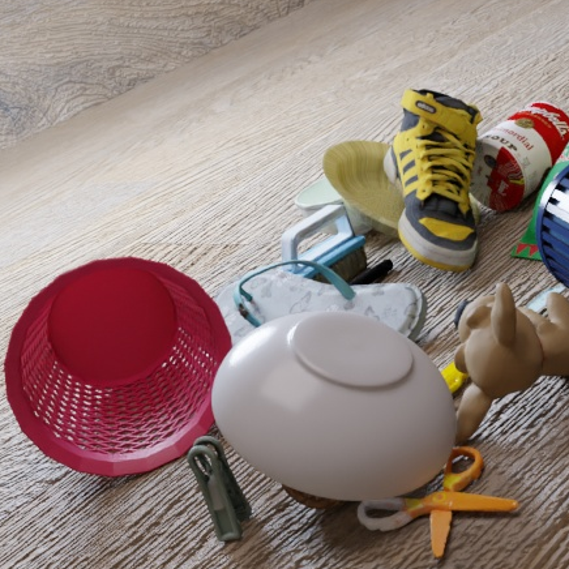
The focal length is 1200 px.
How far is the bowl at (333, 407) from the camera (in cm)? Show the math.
Edges: (211, 407), (455, 407)
True span across the view ≈ 17.2 cm
Span in the image = 455 - 211 = 244 px
Distance = focal length * true span / span in the image = 1200 * 17.2 / 244 = 84.6 cm
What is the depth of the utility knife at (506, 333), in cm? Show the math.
Edges: (500, 283), (500, 397)
True span across the view ≈ 9.6 cm
Span in the image = 397 - 283 = 114 px
Distance = focal length * true span / span in the image = 1200 * 9.6 / 114 = 101.1 cm
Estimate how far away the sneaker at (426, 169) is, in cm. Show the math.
Edges: (433, 91), (431, 266)
True span across the view ≈ 18.3 cm
Span in the image = sqrt((433 - 431)^2 + (266 - 91)^2) = 175 px
Distance = focal length * true span / span in the image = 1200 * 18.3 / 175 = 125.5 cm
